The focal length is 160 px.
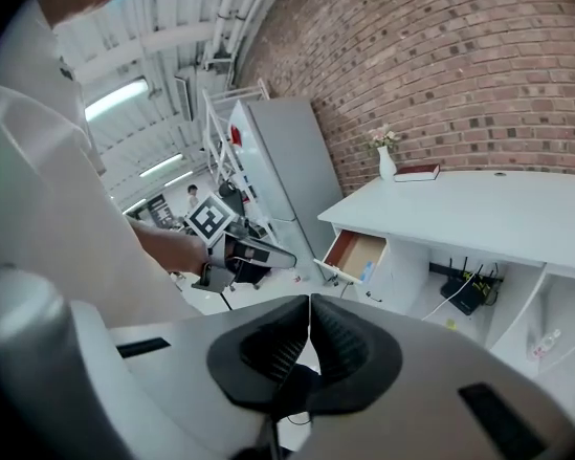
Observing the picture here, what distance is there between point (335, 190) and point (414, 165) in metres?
0.708

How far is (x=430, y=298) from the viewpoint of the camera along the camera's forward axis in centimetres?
83.4

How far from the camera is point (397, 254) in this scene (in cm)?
63.4

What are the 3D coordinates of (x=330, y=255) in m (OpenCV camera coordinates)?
(0.240, 0.145, 0.863)

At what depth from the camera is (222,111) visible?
1464 mm

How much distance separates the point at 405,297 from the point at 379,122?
1.172 m

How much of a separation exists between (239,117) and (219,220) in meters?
1.107

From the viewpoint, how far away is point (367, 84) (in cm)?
69.9

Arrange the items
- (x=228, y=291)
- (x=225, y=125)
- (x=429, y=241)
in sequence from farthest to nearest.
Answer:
(x=228, y=291) > (x=225, y=125) > (x=429, y=241)

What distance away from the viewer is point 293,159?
113.3 centimetres

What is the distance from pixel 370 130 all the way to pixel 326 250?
1083 mm

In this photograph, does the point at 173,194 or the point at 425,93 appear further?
the point at 173,194

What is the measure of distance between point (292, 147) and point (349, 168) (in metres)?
0.543

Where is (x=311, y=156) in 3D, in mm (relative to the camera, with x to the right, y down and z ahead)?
(195, -609, 1200)

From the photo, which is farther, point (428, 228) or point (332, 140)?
point (332, 140)

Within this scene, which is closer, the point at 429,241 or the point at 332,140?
the point at 429,241

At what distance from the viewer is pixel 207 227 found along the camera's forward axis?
24.4cm

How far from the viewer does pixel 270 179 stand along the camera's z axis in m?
1.119

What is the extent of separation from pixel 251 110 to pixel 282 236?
1.156 meters

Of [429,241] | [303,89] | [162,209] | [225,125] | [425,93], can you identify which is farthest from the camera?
[162,209]

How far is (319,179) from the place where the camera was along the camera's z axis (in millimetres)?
1274

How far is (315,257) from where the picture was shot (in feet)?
4.558

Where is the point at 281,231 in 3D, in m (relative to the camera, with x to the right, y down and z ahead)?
(-0.063, 0.011, 1.557)
